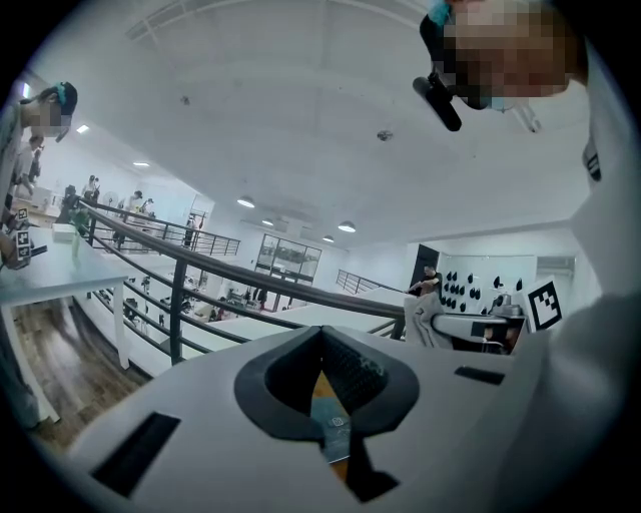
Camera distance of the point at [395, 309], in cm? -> Its depth is about 82 centimetres.
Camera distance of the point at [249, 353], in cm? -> Its depth is about 7 centimetres.
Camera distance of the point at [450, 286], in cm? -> Its depth is about 348 centimetres.
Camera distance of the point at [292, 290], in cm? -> Its depth is about 74 centimetres.
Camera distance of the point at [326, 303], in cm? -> Its depth is about 77 centimetres.
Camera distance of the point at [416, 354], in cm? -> Its depth is about 6 centimetres.
